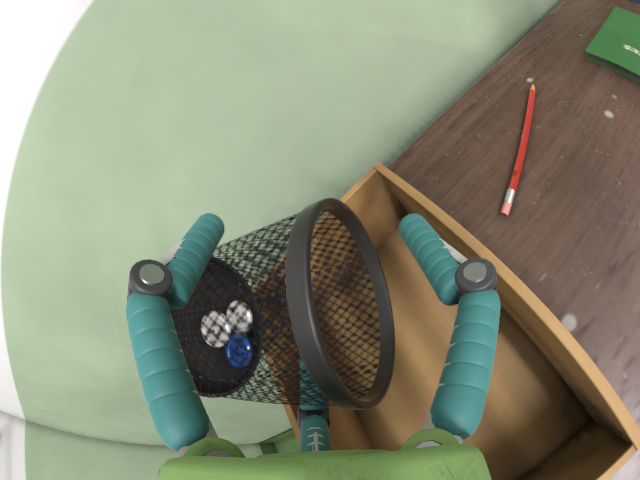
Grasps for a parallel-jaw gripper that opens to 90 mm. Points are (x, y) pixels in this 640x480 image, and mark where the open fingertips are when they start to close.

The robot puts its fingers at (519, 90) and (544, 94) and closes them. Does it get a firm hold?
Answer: No

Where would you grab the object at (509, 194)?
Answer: [[510, 137], [539, 142]]

